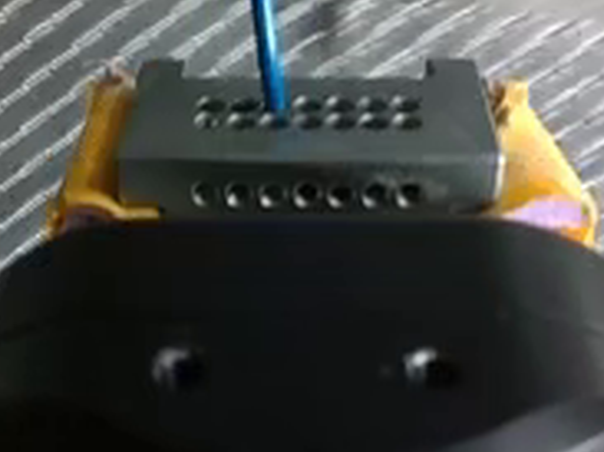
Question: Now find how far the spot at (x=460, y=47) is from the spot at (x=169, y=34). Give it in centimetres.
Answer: 12.0

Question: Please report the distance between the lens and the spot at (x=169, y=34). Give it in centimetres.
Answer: 40.6

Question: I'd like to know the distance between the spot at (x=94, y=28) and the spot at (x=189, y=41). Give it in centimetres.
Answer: 4.0

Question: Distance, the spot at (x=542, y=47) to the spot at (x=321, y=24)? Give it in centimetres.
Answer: 9.2

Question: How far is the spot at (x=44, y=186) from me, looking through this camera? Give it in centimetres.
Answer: 44.0

